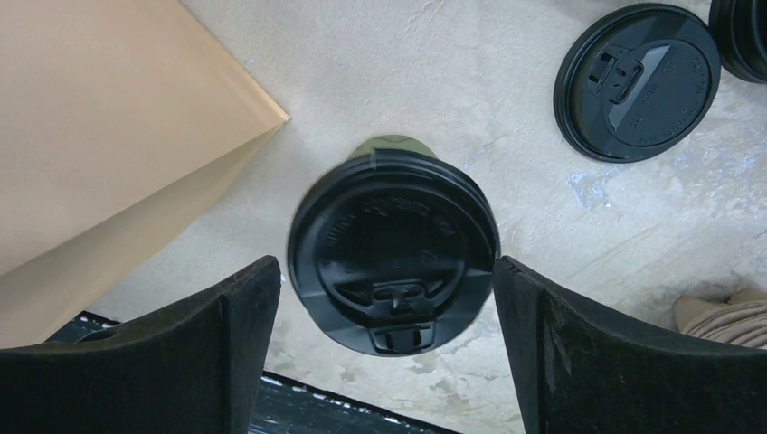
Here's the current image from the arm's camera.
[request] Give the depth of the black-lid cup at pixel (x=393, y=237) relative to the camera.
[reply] 139 mm
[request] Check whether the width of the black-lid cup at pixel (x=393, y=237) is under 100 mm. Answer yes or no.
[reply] yes
